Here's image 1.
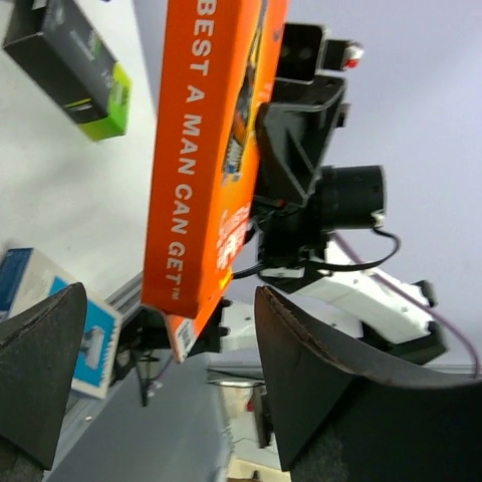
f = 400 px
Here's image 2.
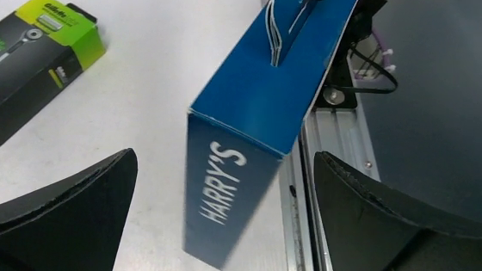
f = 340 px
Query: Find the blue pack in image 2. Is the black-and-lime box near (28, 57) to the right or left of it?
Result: Left
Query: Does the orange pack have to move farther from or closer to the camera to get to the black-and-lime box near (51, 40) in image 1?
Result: Farther
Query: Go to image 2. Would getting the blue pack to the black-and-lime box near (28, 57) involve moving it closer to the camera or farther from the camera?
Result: Farther
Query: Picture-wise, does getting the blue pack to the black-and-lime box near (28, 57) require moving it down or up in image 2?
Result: Up
